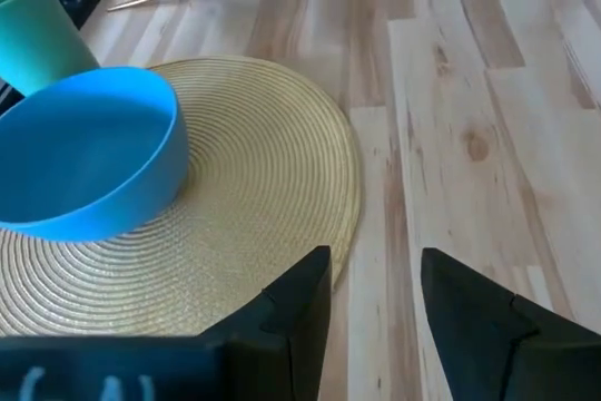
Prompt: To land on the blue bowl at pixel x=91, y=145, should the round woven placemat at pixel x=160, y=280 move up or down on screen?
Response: up

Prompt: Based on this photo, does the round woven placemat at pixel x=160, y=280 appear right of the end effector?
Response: no

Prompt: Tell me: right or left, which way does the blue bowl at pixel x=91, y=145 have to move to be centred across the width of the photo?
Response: right

